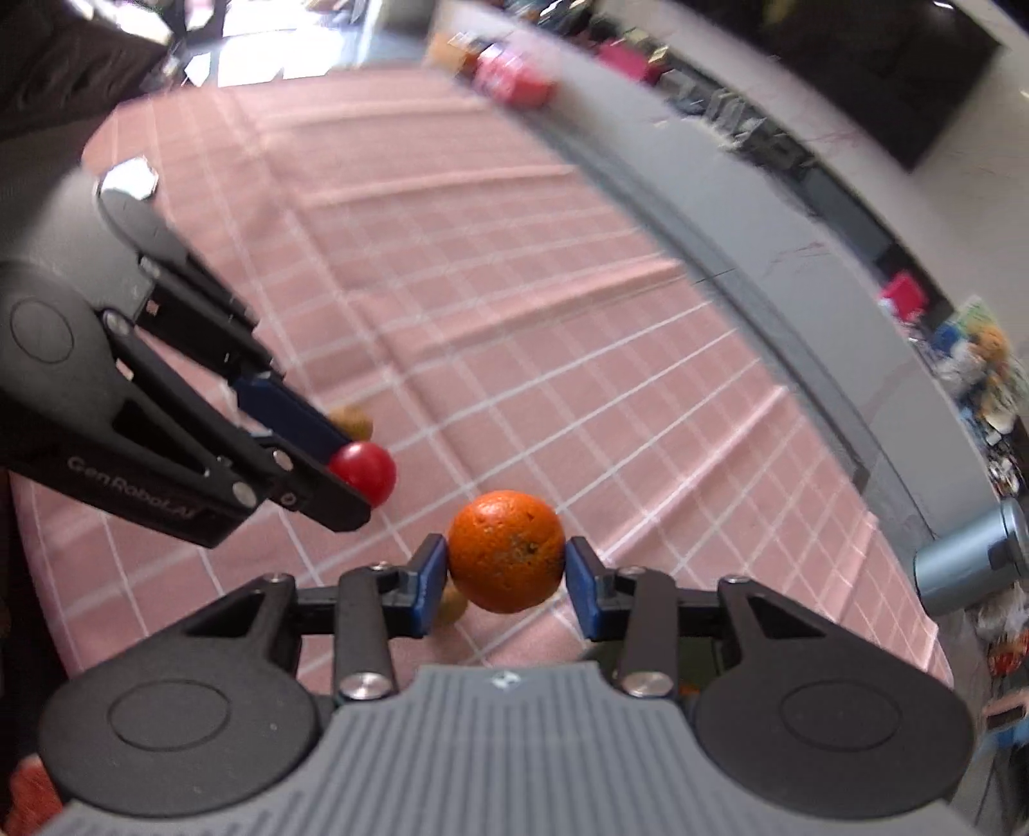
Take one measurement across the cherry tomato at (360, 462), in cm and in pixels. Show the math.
Physical size ~ 2.3 cm
Endpoints: (343, 447), (392, 489)
Size in the image = sqrt((392 - 343)**2 + (489 - 447)**2) = 65 px
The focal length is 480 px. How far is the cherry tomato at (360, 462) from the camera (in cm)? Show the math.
Distance from the camera = focal length * physical size / size in the image = 480 * 2.3 / 65 = 17.0 cm
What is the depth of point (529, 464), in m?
0.284
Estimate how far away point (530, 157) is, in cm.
50.1
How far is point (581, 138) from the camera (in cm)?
161.9
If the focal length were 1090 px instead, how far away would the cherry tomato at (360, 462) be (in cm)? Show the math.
Distance from the camera = focal length * physical size / size in the image = 1090 * 2.3 / 65 = 38.6 cm
